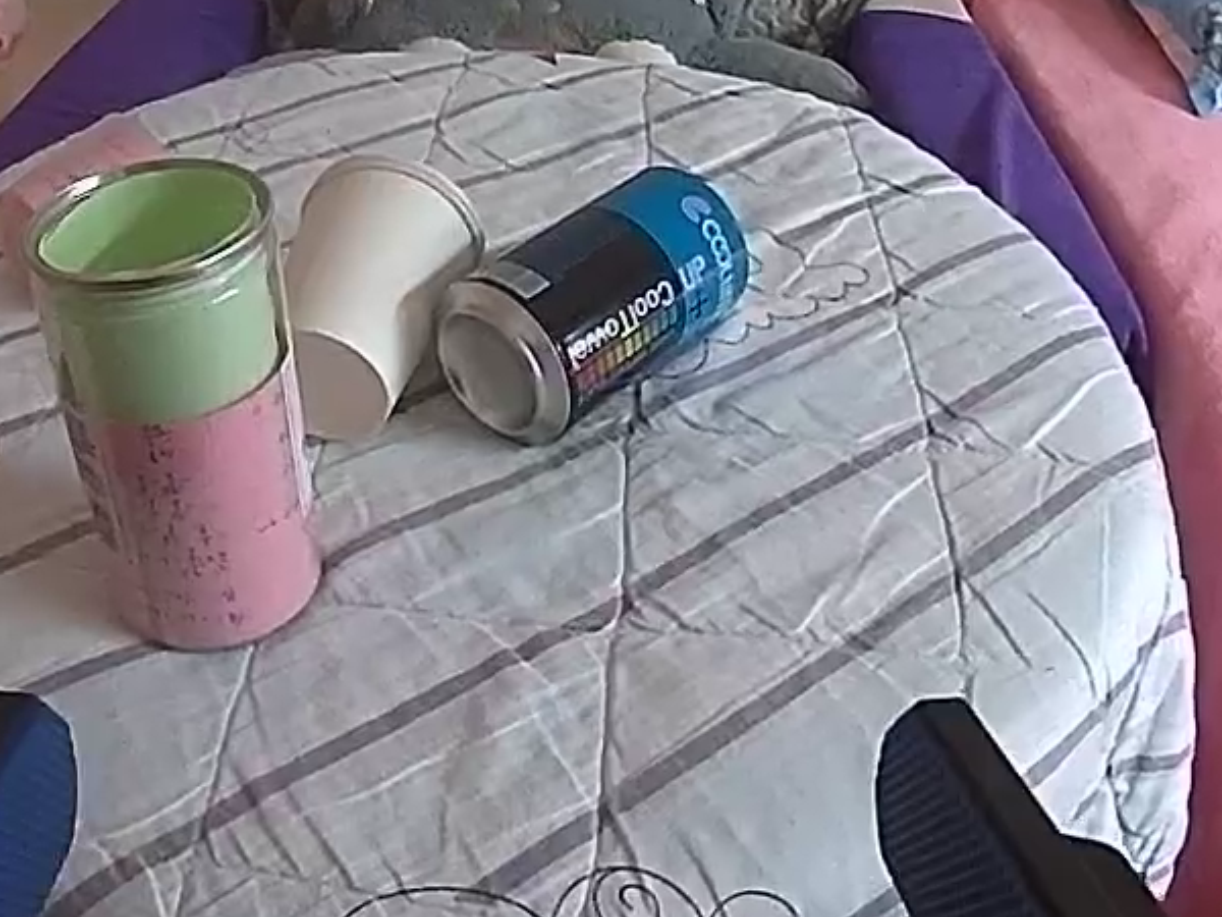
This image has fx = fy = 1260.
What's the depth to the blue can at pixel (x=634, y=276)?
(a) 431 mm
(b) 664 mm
a
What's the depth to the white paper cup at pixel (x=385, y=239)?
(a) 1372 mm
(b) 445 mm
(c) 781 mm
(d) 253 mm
b
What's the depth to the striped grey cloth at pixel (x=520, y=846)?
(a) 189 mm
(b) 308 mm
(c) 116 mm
b
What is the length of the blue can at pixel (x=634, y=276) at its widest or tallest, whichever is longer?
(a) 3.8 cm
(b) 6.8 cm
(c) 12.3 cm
c
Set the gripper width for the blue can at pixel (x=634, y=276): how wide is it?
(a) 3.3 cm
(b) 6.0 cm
b
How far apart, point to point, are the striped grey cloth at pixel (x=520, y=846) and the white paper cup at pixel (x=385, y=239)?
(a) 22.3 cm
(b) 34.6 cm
a
